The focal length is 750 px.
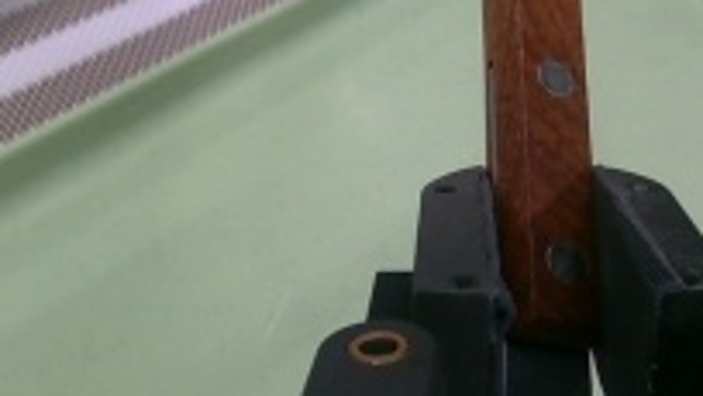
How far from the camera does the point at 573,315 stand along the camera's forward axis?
0.092 meters

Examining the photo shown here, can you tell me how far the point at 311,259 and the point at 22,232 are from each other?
62mm

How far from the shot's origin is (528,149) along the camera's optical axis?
0.331 feet

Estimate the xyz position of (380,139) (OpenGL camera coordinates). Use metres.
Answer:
(0.009, 0.016, -0.211)

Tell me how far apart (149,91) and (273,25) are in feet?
0.140

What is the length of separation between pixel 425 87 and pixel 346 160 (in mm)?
41

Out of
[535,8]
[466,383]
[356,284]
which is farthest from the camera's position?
[356,284]

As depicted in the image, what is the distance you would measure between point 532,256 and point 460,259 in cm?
1.6

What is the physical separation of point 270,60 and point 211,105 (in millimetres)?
23

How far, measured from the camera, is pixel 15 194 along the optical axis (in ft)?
0.566

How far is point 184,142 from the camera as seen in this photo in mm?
194

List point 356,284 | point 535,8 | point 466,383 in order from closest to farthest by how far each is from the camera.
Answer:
point 466,383 → point 535,8 → point 356,284

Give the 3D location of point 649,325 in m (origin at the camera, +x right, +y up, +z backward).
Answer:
(0.031, -0.013, -0.074)

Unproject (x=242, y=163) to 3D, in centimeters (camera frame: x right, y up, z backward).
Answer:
(-2.6, 0.9, -19.5)

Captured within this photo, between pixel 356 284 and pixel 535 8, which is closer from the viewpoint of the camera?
pixel 535 8

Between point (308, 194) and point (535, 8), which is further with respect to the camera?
point (308, 194)

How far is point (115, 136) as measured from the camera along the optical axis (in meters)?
0.187

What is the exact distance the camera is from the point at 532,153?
0.101 metres

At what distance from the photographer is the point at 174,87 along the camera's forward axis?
0.639ft

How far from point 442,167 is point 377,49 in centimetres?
4.5

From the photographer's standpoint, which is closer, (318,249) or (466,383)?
(466,383)

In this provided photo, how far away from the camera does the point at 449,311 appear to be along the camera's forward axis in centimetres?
7.7

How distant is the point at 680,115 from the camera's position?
9.88 inches
